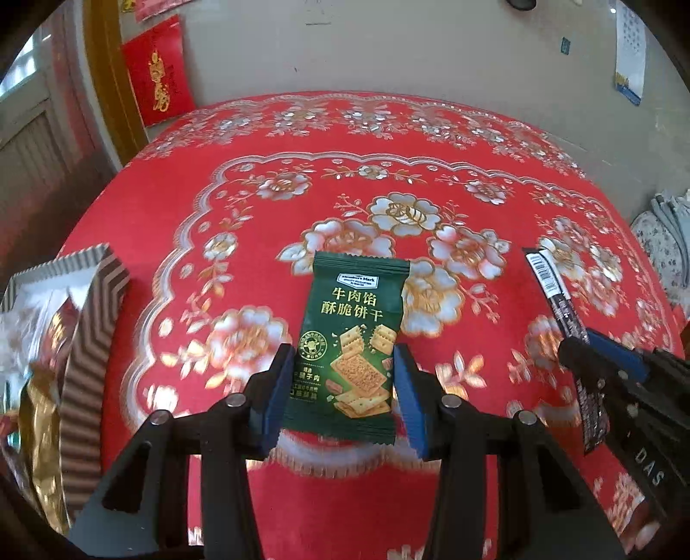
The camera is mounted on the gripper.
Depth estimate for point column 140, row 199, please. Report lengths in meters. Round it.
I'd estimate 0.22 meters.
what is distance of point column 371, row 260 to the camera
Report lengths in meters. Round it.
It's roughly 0.14 meters from the lens.
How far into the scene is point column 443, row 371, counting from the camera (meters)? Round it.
Roughly 0.13 meters.
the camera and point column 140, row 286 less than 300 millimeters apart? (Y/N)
Y.
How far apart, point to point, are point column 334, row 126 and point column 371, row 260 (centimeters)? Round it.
It comes to 26 centimeters.
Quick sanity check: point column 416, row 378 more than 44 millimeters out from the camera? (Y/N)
Y.
